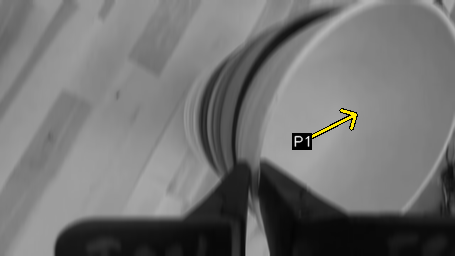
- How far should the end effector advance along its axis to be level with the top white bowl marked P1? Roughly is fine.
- The axial distance from the jaws to the top white bowl marked P1 is 80 mm.
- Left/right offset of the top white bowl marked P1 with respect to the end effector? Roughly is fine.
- Laterally, the top white bowl marked P1 lies away from the gripper tips by 91 mm right.
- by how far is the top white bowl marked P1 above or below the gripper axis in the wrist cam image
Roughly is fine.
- In the gripper frame, the vertical correction needed to align with the top white bowl marked P1 is 2 mm up.
